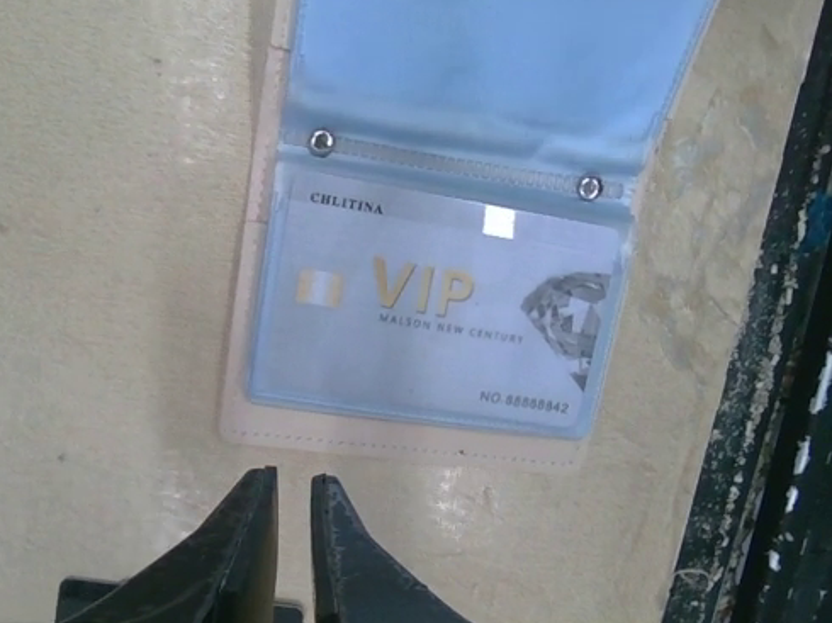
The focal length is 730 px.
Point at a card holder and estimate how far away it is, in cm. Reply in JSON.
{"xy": [481, 77], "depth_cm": 18.6}
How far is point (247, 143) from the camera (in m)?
0.18
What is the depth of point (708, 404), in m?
0.21
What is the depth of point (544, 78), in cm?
18.7
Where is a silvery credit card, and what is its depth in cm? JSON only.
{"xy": [442, 297], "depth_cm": 19.8}
